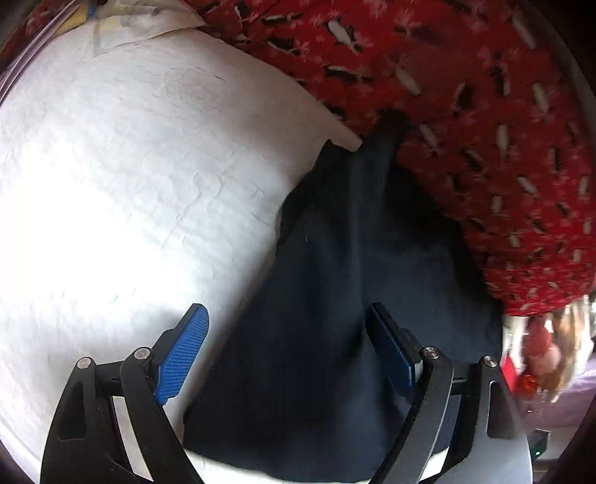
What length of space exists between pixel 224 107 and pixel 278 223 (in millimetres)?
127

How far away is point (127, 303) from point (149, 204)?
2.83 inches

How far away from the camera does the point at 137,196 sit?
14.0cm

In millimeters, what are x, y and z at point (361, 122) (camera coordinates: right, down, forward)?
(84, -144, 233)

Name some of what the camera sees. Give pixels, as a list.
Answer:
- red patterned bedding (466, 112)

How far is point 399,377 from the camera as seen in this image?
7.2 cm

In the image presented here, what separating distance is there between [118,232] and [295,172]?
0.507ft

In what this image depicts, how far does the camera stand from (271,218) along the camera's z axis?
0.588ft

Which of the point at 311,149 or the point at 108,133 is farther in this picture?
the point at 311,149

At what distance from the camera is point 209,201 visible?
162 mm

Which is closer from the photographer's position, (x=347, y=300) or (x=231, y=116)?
(x=347, y=300)

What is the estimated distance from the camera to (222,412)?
115mm

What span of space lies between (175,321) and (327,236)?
0.380ft

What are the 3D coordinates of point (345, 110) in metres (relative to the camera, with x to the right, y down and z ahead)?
(0.066, -0.159, 0.232)

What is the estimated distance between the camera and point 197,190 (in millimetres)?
160

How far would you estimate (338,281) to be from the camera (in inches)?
5.27

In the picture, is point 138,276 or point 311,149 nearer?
point 138,276

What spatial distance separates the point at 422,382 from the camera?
60 millimetres
